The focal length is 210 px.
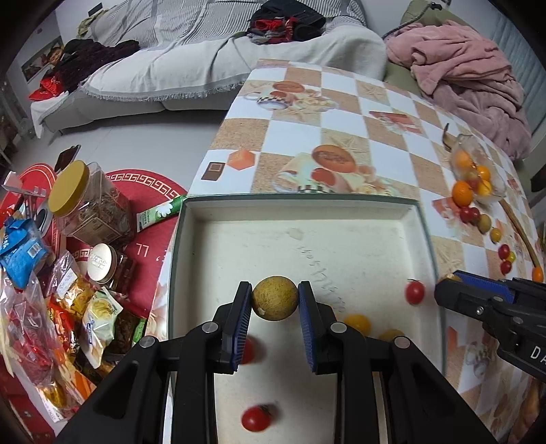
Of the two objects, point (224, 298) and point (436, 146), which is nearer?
point (224, 298)

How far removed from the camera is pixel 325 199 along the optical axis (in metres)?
0.164

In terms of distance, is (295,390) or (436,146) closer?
(295,390)

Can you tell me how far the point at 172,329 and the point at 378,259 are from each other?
0.175 metres

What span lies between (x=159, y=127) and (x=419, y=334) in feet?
4.594

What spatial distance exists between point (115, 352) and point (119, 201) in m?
0.295

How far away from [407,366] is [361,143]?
10.07 inches

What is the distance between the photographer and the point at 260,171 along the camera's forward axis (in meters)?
0.209

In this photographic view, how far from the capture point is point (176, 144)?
3.120 ft

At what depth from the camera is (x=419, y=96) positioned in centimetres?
47.5

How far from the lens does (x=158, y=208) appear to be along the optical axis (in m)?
0.388

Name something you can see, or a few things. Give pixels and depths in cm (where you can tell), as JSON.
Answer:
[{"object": "covered sofa", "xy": [191, 61], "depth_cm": 59.7}, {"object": "white tray", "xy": [300, 208], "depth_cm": 17.2}, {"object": "red rug", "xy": [143, 191], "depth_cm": 42.1}, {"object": "tan round fruit", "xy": [274, 298], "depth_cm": 10.5}, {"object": "pink blanket", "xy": [470, 75]}, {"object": "checkered cloth", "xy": [341, 113], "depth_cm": 26.3}]

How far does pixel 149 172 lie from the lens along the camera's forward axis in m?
0.445

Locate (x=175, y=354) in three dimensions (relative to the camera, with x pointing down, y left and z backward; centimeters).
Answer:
(4.8, 4.0, -6.7)

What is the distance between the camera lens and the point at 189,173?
2.909 ft

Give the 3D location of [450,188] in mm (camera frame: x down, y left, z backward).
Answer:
(-65, -255, -221)

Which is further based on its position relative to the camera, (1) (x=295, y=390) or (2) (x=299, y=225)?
(2) (x=299, y=225)

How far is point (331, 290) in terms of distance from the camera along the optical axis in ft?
0.525
